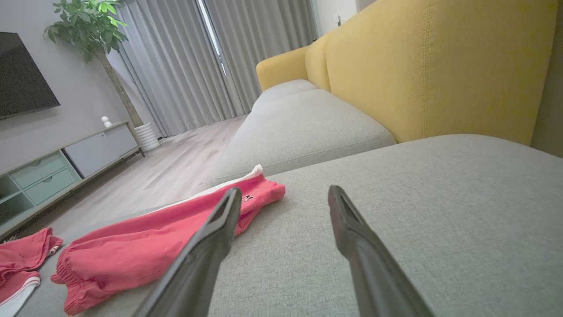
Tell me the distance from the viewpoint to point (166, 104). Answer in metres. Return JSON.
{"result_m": 3.546}
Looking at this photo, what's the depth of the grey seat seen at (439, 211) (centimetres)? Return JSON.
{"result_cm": 23.2}
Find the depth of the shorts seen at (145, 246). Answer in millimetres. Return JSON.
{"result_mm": 261}
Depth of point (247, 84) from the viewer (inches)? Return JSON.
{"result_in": 134.5}
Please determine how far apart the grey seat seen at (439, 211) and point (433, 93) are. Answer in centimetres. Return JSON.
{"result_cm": 37.2}
